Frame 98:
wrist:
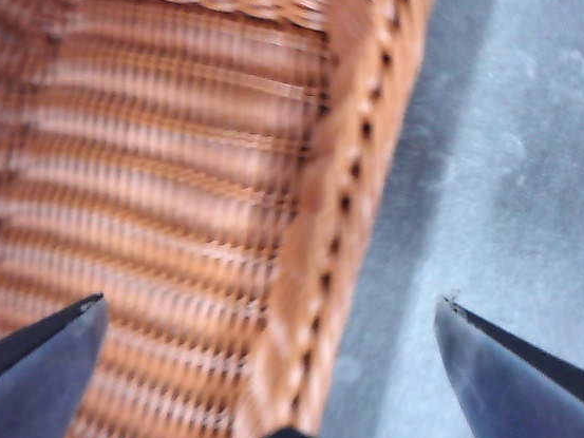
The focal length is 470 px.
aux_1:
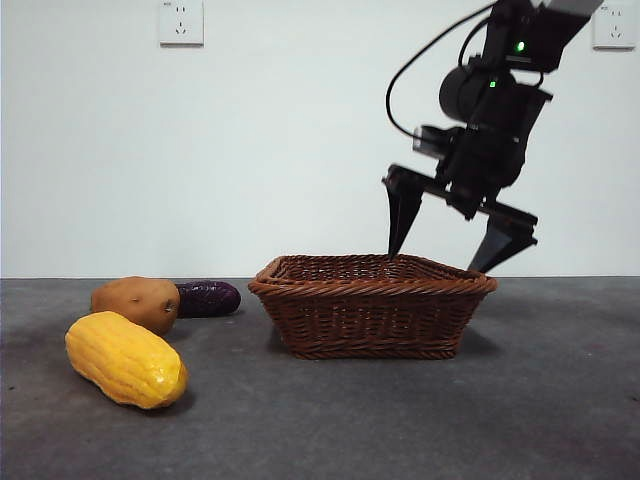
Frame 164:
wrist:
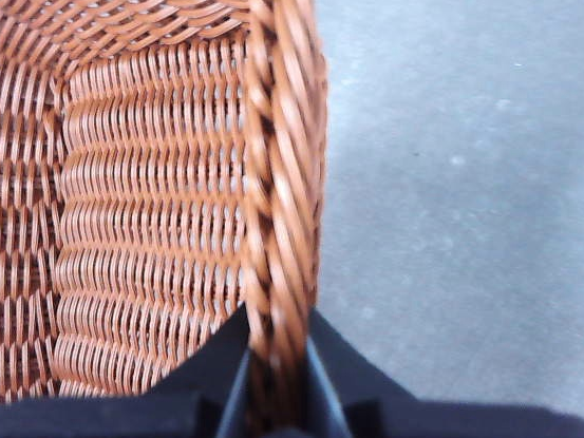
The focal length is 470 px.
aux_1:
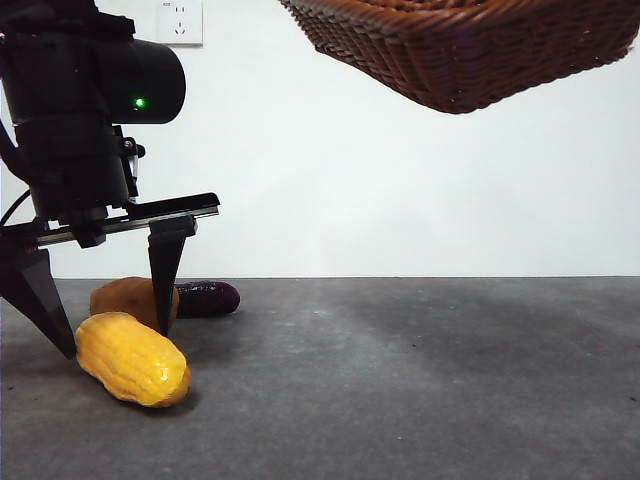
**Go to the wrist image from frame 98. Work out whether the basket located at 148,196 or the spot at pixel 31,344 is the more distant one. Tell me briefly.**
The farther one is the basket located at 148,196.

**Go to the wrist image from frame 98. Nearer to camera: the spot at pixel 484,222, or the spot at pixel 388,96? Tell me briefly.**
Closer: the spot at pixel 388,96

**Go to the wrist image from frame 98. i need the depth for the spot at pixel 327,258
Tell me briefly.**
Roughly 5 inches.

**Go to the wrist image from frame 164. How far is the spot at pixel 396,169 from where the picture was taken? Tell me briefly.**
The depth is 19 inches.

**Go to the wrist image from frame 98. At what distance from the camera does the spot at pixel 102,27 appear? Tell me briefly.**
Around 8 inches.

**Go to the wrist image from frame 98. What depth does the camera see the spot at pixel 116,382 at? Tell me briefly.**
Depth: 8 inches.

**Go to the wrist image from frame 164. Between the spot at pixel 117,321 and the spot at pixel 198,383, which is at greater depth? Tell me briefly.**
the spot at pixel 117,321

